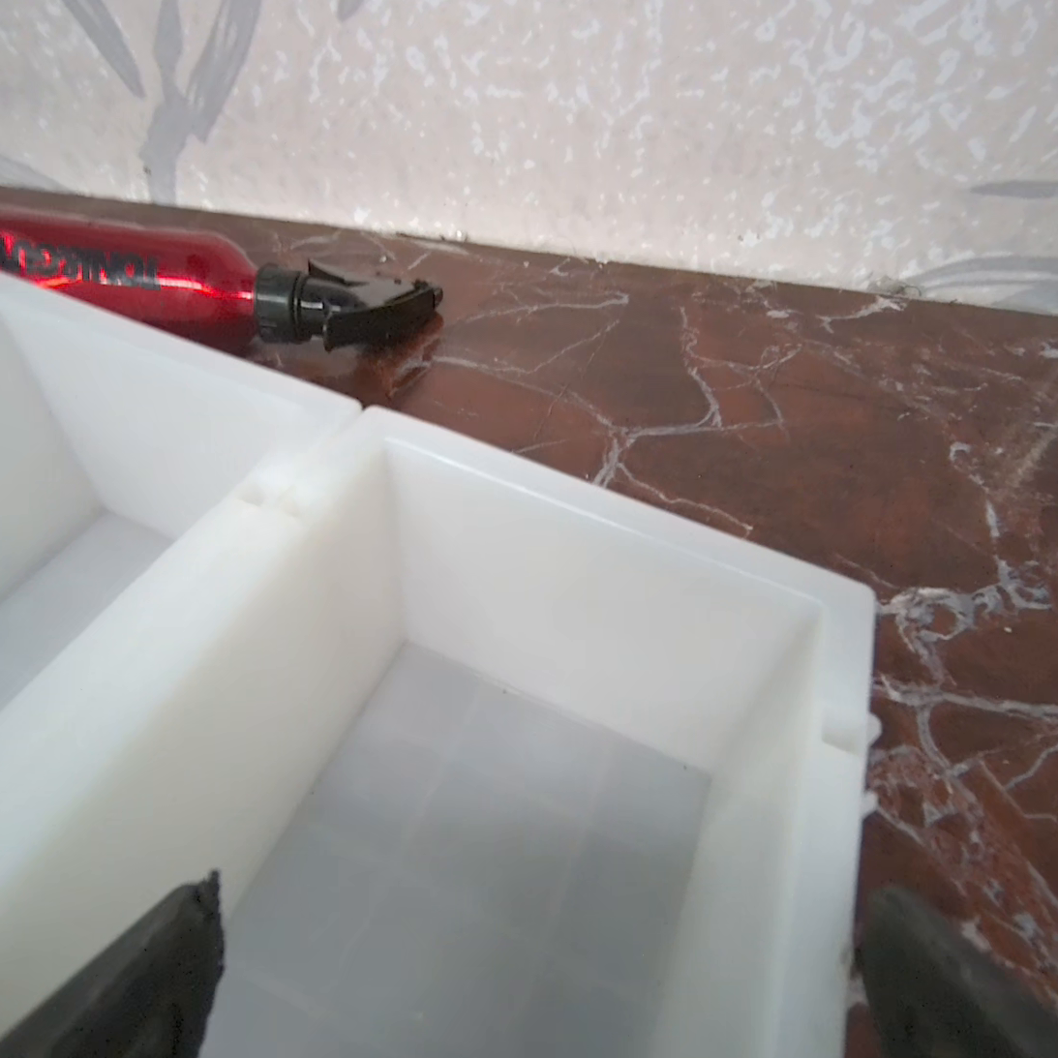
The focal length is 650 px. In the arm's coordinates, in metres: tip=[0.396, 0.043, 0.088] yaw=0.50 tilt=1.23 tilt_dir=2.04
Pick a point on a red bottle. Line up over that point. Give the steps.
Red bottle: at (178, 282)
Spot straight below the gripper: (500, 1018)
Gap right in the picture ≈ -0.139 m
Gap up in the picture ≈ 0.227 m
Picture right, in the arm's axes = (cos(yaw), sin(yaw)) = (cos(0.50), sin(0.50)) = (0.878, 0.479)
Picture up, in the arm's axes = (-sin(yaw), cos(yaw)) = (-0.479, 0.878)
Move = gap right × picture right + gap up × picture up = -0.139 × (0.878, 0.479) + 0.227 × (-0.479, 0.878) = (-0.231, 0.133) m
Goal = tip + move = (0.396, 0.043) + (-0.231, 0.133) = (0.165, 0.176) m
Length of the move = √((-0.231)² + 0.133²) = 0.267 m
Lined up to begin with (within 0.02 m)? 0.267 ≥ 0.02, so no
